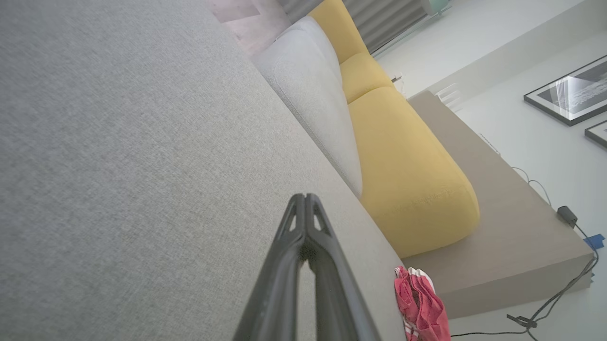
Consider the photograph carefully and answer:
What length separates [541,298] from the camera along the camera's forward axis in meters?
0.770

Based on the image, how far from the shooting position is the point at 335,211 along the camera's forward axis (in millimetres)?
413

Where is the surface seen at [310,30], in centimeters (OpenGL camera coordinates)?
(5.5, 107.9, -163.8)

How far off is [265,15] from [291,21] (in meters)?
1.176

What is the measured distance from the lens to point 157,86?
0.678ft

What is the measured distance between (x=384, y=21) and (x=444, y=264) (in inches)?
133.80

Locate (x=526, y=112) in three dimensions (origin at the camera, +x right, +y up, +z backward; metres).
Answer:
(1.442, 0.449, -1.436)

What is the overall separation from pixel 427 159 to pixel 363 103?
31.86 inches

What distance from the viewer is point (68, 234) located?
0.124 m

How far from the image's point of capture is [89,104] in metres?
0.154

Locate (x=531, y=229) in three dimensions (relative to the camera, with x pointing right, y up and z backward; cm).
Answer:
(80.7, -17.1, -78.6)

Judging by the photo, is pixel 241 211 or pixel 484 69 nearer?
pixel 241 211

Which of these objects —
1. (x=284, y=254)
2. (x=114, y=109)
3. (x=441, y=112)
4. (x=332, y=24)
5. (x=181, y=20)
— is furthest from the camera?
(x=332, y=24)

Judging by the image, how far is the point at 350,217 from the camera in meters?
0.461

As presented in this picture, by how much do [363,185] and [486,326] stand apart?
70.6 centimetres

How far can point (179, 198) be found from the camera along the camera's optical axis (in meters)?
0.183

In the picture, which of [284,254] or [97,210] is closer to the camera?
[284,254]

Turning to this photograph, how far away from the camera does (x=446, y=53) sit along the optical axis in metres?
2.012

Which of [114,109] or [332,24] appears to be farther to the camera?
[332,24]

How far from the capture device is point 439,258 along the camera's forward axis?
0.913 meters

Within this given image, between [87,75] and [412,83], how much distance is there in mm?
2295

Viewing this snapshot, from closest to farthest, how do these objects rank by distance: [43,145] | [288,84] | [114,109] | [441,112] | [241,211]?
[43,145] < [114,109] < [241,211] < [288,84] < [441,112]

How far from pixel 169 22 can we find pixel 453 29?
2.928 metres
